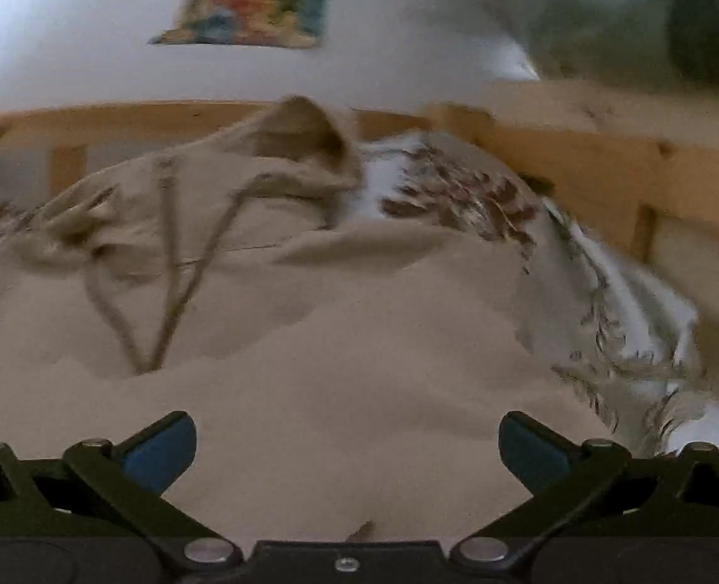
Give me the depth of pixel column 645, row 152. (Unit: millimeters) 318 mm
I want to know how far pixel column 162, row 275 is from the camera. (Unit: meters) 0.337 m
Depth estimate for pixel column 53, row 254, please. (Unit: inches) 13.8 in
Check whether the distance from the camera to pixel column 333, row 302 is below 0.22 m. No
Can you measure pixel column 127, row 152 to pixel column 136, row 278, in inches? 10.9 in
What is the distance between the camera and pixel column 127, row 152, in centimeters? 52.3 cm
